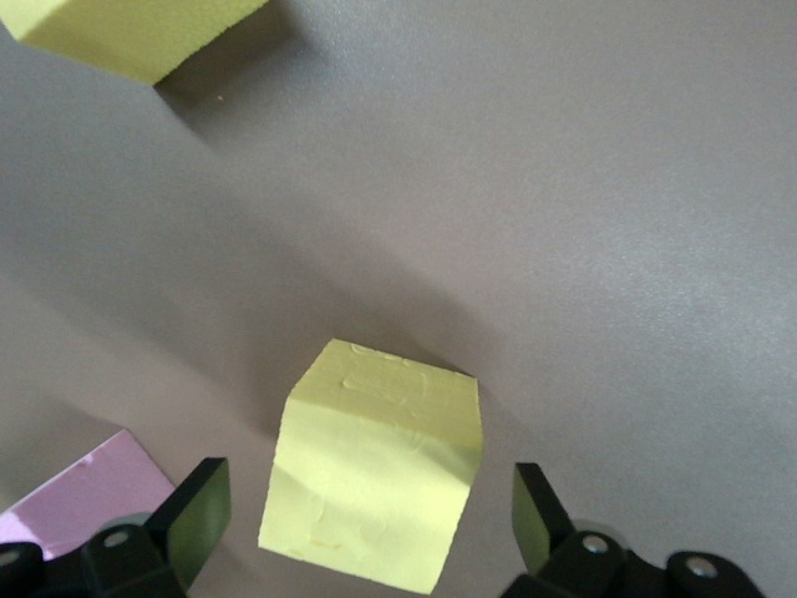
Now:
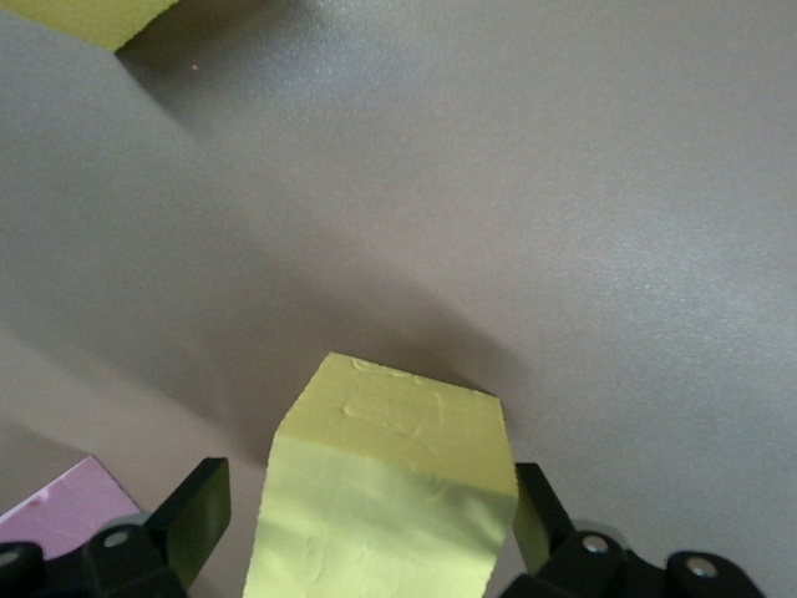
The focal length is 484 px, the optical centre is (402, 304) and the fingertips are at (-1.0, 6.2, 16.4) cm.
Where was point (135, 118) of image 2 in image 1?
[169, 140]
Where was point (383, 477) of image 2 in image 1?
[373, 434]
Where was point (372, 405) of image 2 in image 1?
[367, 380]
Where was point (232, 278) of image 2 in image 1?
[249, 275]
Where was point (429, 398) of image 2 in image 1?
[415, 376]
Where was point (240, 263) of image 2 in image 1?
[256, 262]
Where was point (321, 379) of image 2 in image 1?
[325, 359]
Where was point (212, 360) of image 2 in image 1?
[231, 344]
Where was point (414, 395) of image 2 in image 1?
[402, 374]
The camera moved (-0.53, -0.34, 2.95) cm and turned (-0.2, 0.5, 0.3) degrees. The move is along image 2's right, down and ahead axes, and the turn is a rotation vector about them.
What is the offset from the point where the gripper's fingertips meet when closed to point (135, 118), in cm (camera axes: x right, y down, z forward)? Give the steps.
Same point in image 1: (169, 140)
Lens distortion: small
With the camera's turn undone = (169, 140) rotated by (0.2, -0.5, -0.3) degrees = (163, 139)
Shift in x = 163 - 135 = 28 px
Pixels from centre = 163 - 402 = -239 px
Depth = (focal length * move right - pixels from centre * move ahead) / shift = (484 * (-0.53) - (-239) * 2.95) / 28 = (-256.52 - (-705.05)) / 28 = 448.53 / 28 = 16.0 cm
Right of the camera = (x - centre x) * depth / focal length = (135 - 402) * 16.0 / 484 = -8.8 cm
Down from the camera = (y - centre y) * depth / focal length = (118 - 304) * 16.0 / 484 = -6.1 cm
Offset = (right, down, depth) - fingertips = (-8.8, -6.1, 16.0) - (-1.0, 6.2, 16.4) = (-7.8, -12.3, -0.4) cm
If I closed now, would that point be between the fingertips? no
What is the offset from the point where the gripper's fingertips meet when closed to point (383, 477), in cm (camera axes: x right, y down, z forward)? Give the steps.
Same point in image 1: (373, 434)
Lens distortion: small
With the camera's turn undone = (373, 434) rotated by (0.2, -0.5, -0.3) degrees = (369, 432)
Shift in y = 432 - 477 = -45 px
Pixels from centre = 432 - 304 = 128 px
Depth = (focal length * move down - pixels from centre * move ahead) / shift = (484 * (-0.34) - 128 * 2.95) / (-45) = (-164.56 - 377.6) / (-45) = -542.16 / (-45) = 12.0 cm
Right of the camera = (x - centre x) * depth / focal length = (383 - 402) * 12.0 / 484 = -0.5 cm
Down from the camera = (y - centre y) * depth / focal length = (477 - 304) * 12.0 / 484 = 4.3 cm
Offset = (right, down, depth) - fingertips = (-0.5, 4.3, 12.0) - (-1.0, 6.2, 16.4) = (0.5, -1.9, -4.4) cm
If I closed now, would that point be between the fingertips? no
